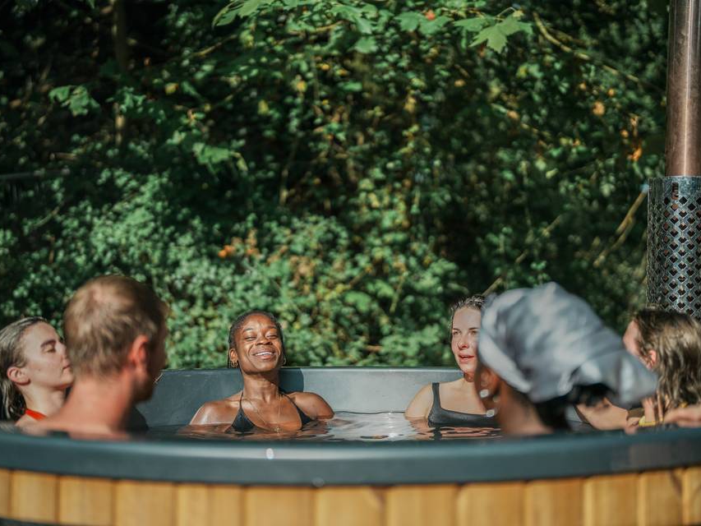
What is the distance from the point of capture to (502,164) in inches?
323

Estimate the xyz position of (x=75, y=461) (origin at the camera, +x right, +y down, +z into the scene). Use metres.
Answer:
(-0.62, 0.45, 2.19)

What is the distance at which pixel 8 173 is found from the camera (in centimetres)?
816

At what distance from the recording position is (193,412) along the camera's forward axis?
4812 millimetres

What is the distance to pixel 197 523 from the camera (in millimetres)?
2140

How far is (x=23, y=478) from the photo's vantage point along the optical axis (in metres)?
2.27

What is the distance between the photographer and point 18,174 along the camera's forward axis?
26.4 feet

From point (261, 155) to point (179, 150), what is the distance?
90 centimetres

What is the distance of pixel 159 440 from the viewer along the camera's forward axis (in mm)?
2160

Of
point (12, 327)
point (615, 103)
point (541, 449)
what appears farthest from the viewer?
point (615, 103)

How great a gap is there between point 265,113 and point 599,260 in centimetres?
330

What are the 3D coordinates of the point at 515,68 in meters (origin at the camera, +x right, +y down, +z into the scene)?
(1.33, -1.57, 7.79)

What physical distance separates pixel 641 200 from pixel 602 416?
4.97 metres

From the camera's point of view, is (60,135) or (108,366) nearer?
(108,366)

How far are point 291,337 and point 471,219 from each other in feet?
6.91

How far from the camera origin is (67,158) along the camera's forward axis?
330 inches

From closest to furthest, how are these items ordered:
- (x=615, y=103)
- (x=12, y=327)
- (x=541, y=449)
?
(x=541, y=449)
(x=12, y=327)
(x=615, y=103)

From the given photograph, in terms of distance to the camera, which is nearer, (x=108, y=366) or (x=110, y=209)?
(x=108, y=366)

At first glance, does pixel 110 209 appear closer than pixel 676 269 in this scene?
No

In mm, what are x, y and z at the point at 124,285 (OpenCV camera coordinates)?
(-569, 57, 2429)

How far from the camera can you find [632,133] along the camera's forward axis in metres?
7.55

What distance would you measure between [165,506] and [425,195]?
617 centimetres

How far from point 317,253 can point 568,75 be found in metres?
2.44
